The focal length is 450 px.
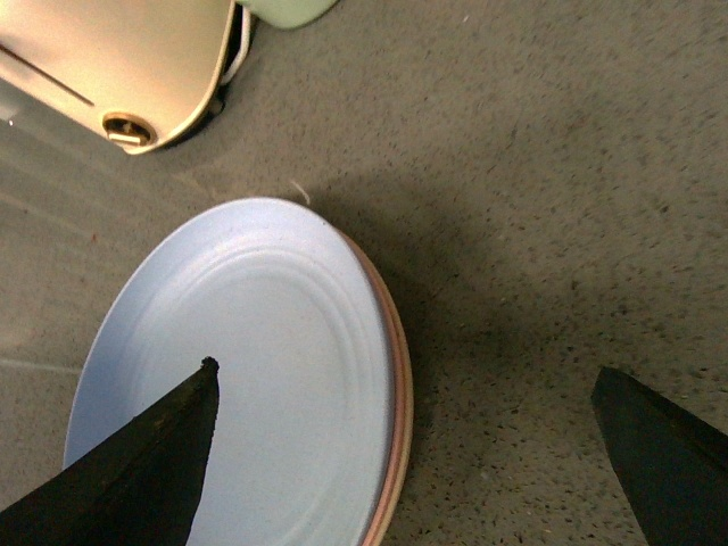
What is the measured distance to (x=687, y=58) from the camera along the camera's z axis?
197 mm

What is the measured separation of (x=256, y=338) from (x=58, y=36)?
0.762ft

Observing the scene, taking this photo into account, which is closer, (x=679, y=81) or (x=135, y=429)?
(x=135, y=429)

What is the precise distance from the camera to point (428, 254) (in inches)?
9.11

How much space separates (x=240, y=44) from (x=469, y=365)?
1.106 feet

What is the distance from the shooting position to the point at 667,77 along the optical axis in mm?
198

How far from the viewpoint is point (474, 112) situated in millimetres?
245

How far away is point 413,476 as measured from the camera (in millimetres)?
201

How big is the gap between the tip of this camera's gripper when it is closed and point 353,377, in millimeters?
107

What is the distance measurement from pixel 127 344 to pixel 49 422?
16.5cm

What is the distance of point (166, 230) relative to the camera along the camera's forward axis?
0.366m

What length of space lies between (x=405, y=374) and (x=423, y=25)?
226mm

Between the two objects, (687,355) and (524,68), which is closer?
(687,355)

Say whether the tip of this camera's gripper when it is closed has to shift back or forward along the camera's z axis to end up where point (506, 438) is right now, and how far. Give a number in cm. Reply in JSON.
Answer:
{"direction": "forward", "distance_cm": 8.6}

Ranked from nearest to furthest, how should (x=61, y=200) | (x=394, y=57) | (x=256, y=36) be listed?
(x=394, y=57) → (x=256, y=36) → (x=61, y=200)

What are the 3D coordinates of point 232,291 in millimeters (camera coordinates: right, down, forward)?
(-78, 8, 267)

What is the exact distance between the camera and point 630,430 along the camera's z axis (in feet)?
0.290

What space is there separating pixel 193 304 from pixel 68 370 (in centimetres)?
18.8

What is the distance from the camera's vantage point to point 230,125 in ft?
1.193

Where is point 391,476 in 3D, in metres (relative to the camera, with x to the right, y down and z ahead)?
(0.010, 0.073, 0.166)

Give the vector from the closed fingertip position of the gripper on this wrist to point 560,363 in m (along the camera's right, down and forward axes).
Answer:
(0.072, 0.012, 0.084)

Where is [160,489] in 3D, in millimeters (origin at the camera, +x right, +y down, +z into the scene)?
(-35, 36, 76)

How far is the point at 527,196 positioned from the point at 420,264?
0.199 feet

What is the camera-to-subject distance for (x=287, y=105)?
33.4cm

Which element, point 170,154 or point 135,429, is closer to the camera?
point 135,429

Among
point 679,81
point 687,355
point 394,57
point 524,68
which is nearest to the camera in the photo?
point 687,355

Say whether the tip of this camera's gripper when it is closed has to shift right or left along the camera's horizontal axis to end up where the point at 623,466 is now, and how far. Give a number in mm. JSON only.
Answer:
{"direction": "right", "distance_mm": 45}
